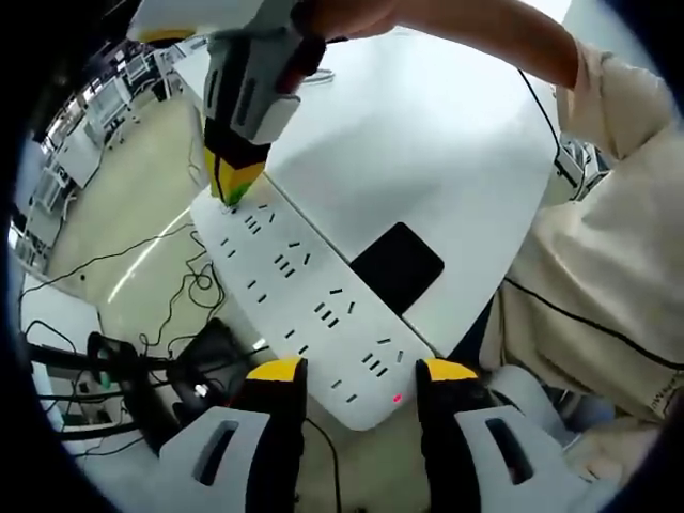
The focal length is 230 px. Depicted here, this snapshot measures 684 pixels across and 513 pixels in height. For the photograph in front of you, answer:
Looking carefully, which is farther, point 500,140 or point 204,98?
point 500,140

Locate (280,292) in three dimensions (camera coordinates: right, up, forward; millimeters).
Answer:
(-49, -23, 135)

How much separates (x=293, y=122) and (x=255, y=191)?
11.3 centimetres

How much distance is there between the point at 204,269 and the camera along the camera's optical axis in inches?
34.28

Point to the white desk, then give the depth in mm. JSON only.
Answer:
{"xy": [428, 139], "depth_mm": 215}

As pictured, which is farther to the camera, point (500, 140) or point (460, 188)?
point (500, 140)

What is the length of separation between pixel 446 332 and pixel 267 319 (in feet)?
0.401

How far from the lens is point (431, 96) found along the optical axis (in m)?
0.260

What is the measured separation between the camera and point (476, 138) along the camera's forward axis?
0.751 ft

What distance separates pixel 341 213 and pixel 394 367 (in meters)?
0.117

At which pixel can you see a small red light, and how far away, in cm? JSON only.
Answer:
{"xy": [397, 399], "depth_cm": 11.5}

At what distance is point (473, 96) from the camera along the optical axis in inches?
11.30

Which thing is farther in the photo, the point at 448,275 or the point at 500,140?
the point at 500,140

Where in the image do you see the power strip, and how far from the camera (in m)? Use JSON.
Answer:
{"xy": [305, 298], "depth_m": 0.134}

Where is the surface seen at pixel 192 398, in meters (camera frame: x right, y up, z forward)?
(-0.681, -0.587, 0.599)

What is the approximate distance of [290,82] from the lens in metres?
0.082

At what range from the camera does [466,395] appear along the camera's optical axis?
67 millimetres

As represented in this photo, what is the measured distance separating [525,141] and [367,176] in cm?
29.6

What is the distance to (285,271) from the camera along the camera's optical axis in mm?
139

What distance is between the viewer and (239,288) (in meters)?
0.136
